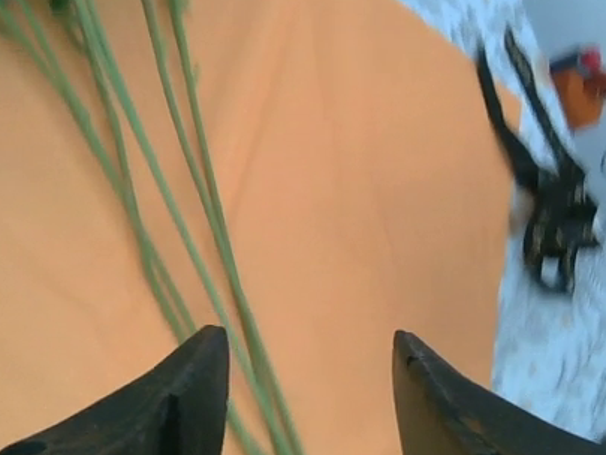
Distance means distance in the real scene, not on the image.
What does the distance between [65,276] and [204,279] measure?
3.38 inches

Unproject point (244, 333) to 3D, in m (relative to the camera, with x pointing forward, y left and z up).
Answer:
(0.387, 0.039, -0.070)

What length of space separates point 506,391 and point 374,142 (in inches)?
10.03

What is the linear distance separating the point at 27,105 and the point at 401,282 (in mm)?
298

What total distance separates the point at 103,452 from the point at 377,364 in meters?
0.393

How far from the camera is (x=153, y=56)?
39.0 centimetres

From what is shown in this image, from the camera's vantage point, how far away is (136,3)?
0.391 m

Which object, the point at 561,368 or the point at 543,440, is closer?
the point at 543,440

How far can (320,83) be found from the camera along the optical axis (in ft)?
1.538

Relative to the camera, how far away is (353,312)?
44.3 cm

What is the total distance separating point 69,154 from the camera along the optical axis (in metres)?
0.347

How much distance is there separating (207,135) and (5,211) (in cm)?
13.8

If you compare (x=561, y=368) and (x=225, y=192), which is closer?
(x=225, y=192)

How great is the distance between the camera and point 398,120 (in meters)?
0.512

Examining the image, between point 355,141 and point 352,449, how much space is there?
0.783 ft

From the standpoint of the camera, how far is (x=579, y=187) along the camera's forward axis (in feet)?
1.958

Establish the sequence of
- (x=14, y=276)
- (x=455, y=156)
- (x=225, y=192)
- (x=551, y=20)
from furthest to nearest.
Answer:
1. (x=551, y=20)
2. (x=455, y=156)
3. (x=225, y=192)
4. (x=14, y=276)

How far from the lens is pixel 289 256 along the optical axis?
42.0 cm

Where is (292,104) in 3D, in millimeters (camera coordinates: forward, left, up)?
(449, 8, 92)

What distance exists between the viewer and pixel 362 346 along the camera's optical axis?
0.441 meters

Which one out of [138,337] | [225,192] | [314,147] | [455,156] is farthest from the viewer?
[455,156]

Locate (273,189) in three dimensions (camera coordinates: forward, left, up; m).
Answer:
(0.424, 0.021, 0.027)

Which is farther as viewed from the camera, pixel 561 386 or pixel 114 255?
pixel 561 386
